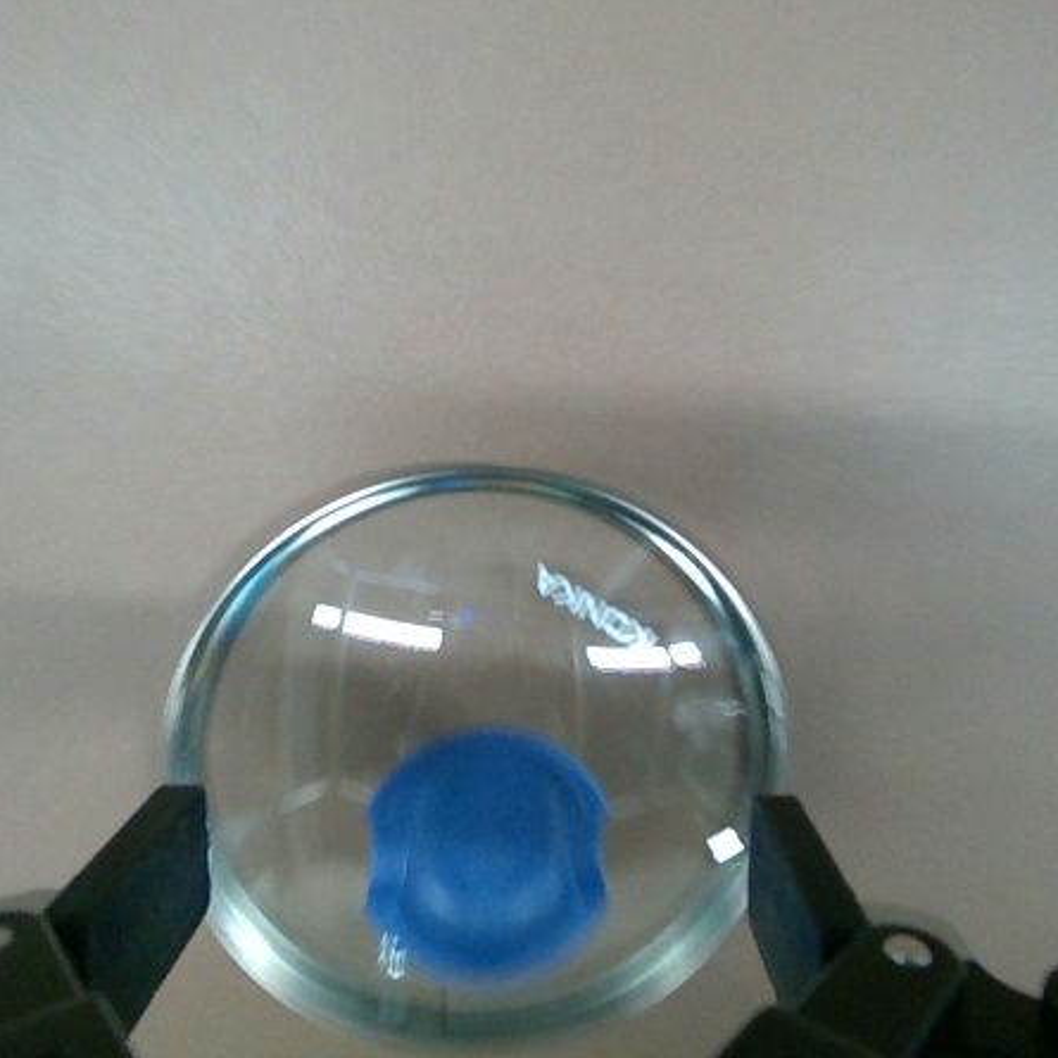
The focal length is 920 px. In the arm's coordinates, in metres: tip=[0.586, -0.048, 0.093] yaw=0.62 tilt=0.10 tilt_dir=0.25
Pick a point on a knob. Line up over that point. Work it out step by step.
Knob: pixel (486, 852)
Where the gripper would land: (474, 755)
Gap right in the image ≈ 0.001 m
Gap up in the image ≈ -0.023 m
Image right, in the arm's axes = (cos(yaw), sin(yaw)) = (cos(0.62), sin(0.62)) = (0.814, 0.581)
Image up, in the arm's axes = (-sin(yaw), cos(yaw)) = (-0.581, 0.814)
Move = gap right × image right + gap up × image up = 0.001 × (0.814, 0.581) + (-0.023) × (-0.581, 0.814) = (0.014, -0.018) m
New position = tip + move = (0.586, -0.048) + (0.014, -0.018) = (0.600, -0.066) m
Distance to move = √(0.014² + (-0.018)²) = 0.023 m
Already lined up (within 0.02 m)? 0.023 ≥ 0.02, so no
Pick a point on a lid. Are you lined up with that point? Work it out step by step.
Lid: pixel (486, 607)
Where the gripper would land: (474, 755)
Gap right in the image ≈ 0.005 m
Gap up in the image ≈ 0.020 m
Image right, in the arm's axes = (cos(yaw), sin(yaw)) = (cos(0.62), sin(0.62)) = (0.814, 0.581)
Image up, in the arm's axes = (-sin(yaw), cos(yaw)) = (-0.581, 0.814)
Move = gap right × image right + gap up × image up = 0.005 × (0.814, 0.581) + 0.020 × (-0.581, 0.814) = (-0.008, 0.019) m
New position = tip + move = (0.586, -0.048) + (-0.008, 0.019) = (0.578, -0.029) m
Distance to move = √((-0.008)² + 0.019²) = 0.021 m
Lined up (within 0.02 m)? 0.021 ≥ 0.02, so no
